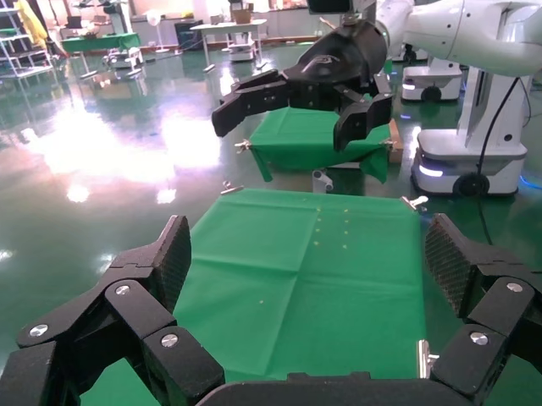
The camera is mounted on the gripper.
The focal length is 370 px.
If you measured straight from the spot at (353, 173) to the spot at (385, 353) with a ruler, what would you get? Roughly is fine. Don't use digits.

two hundred twelve centimetres

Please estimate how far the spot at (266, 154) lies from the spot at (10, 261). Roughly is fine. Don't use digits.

one hundred sixty centimetres

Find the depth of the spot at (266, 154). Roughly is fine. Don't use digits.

one hundred fifty-six centimetres

